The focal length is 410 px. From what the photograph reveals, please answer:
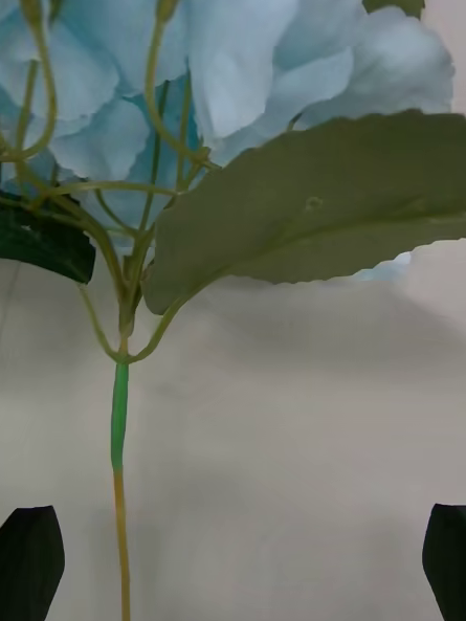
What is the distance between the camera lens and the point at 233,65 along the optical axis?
0.072 m

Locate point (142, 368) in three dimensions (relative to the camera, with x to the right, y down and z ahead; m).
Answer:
(-0.034, 0.022, 0.153)

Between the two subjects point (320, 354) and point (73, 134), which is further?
point (320, 354)

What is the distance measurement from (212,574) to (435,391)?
112 mm

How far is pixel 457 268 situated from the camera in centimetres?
16.2

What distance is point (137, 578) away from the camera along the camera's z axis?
0.152 m

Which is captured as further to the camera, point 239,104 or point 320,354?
point 320,354

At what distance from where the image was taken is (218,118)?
7.3 cm

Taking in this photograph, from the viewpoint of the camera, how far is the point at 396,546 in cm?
16.0

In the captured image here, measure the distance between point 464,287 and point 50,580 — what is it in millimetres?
168

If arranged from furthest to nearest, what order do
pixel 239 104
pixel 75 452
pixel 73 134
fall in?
pixel 75 452, pixel 73 134, pixel 239 104

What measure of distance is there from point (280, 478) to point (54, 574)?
3.30 inches

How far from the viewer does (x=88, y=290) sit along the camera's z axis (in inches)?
5.97

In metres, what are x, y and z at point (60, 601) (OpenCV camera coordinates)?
(-0.064, 0.109, 0.150)

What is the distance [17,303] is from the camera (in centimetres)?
15.0

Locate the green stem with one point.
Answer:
(119, 441)

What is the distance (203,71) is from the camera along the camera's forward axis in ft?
0.245

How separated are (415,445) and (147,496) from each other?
106mm
